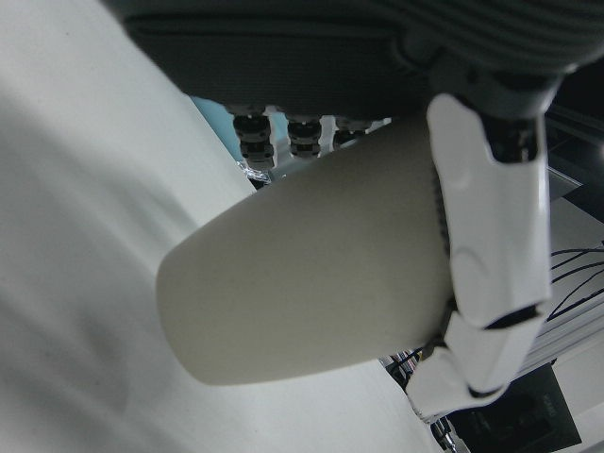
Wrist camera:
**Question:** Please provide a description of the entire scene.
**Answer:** A robotic hand with white and black finger segments holds a plain, pale, tapered object resembling a cup above a light-coloured surface. Dark parts of the hand extend across the top of the view. Thin dark cables and other equipment are visible in the background on the right.

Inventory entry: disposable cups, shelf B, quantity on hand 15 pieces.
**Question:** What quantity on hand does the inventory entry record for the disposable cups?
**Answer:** 15 pieces

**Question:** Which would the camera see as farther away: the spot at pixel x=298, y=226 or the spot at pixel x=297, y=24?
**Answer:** The spot at pixel x=298, y=226

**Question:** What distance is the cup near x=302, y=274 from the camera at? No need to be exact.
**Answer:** 4 inches

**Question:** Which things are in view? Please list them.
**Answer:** In view are a pale cup-like object, a robotic hand, a light surface and some dark cables.

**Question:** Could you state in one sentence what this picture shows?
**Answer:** The picture shows a close view of a mechanical hand gripping a plain, pale, cup-shaped object over a light surface.

